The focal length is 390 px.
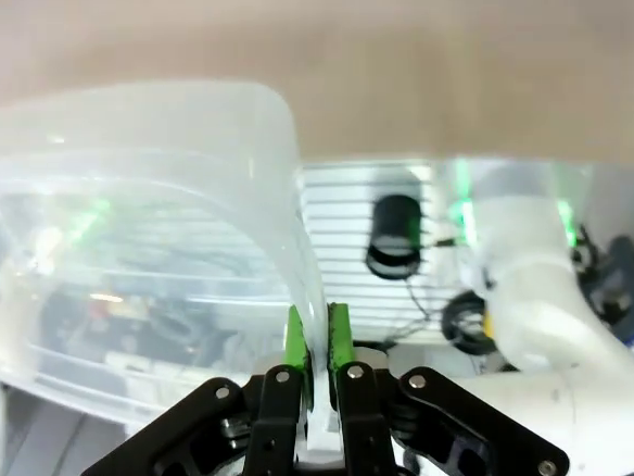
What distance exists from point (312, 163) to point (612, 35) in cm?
32.3

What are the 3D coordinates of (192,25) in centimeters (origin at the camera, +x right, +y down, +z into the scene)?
(-11.5, -19.8, 31.8)

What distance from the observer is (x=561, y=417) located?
27.0 centimetres

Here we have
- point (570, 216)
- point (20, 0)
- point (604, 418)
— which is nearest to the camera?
point (604, 418)

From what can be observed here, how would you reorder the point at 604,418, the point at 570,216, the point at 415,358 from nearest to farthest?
the point at 604,418 < the point at 570,216 < the point at 415,358

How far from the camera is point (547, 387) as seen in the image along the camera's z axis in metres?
0.296

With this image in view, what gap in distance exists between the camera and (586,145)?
0.312 metres

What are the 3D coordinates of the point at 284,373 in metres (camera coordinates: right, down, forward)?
(-0.009, 0.038, 0.106)

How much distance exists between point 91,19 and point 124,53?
0.058m

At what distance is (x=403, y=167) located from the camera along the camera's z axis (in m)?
0.537

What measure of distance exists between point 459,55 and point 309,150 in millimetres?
171

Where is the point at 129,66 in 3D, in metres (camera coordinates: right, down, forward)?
(-0.196, -0.181, 0.356)

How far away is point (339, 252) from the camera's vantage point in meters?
0.668

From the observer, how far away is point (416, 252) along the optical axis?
20.92 inches

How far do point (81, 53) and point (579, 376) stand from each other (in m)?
0.599

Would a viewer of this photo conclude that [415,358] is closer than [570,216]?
No

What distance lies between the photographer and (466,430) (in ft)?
0.271

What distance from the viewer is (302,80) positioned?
1.113ft

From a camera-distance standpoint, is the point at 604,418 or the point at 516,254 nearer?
the point at 604,418

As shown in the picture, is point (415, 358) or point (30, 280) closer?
point (30, 280)

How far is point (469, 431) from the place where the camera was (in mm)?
81

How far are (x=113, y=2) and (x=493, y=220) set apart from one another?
497mm

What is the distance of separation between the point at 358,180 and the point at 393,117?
223 mm
